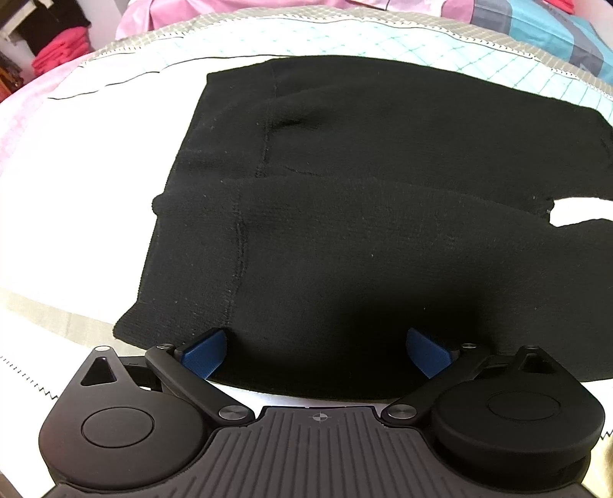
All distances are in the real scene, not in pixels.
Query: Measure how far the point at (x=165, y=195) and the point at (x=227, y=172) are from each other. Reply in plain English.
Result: Between the point at (x=165, y=195) and the point at (x=227, y=172), the distance is 4.6 centimetres.
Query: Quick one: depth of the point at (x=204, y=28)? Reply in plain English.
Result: The point at (x=204, y=28) lies at roughly 22.6 centimetres from the camera.
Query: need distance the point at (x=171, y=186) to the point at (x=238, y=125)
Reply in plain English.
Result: In the real scene, the point at (x=171, y=186) and the point at (x=238, y=125) are separated by 6.3 centimetres, point to point.
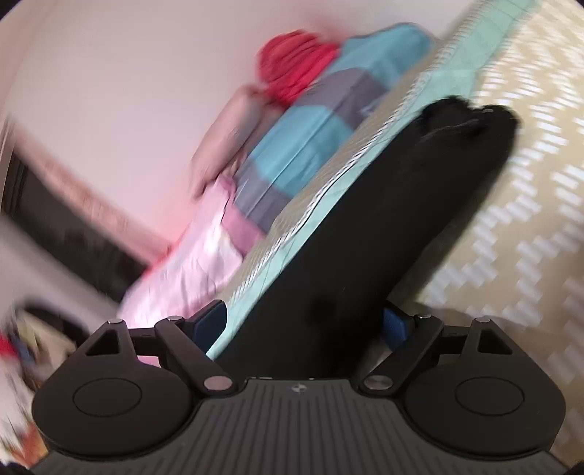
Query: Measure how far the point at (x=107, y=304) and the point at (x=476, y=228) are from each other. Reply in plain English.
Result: Between the point at (x=107, y=304) and the point at (x=476, y=228), the distance is 239.4 centimetres.
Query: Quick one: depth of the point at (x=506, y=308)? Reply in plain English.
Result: The point at (x=506, y=308) lies at roughly 8.1 centimetres from the camera.
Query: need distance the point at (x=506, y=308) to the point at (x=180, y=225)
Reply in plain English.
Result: In the real scene, the point at (x=506, y=308) and the point at (x=180, y=225) are separated by 151.7 centimetres, point to point.
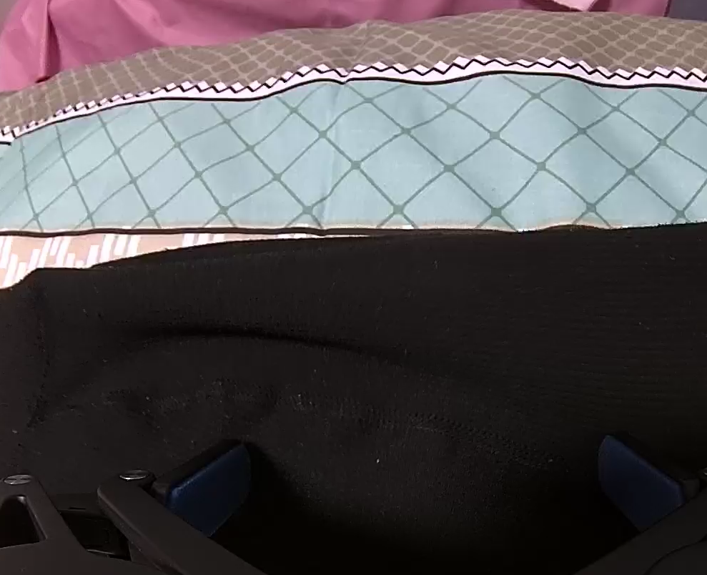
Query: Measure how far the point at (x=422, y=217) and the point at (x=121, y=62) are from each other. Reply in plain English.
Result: Between the point at (x=422, y=217) and the point at (x=121, y=62), the distance is 25.9 centimetres.
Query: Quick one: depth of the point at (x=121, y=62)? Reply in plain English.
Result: The point at (x=121, y=62) lies at roughly 31.7 centimetres from the camera.
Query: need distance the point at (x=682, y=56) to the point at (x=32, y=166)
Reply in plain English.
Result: In the real scene, the point at (x=682, y=56) and the point at (x=32, y=166) are separated by 34.3 centimetres, point to point.
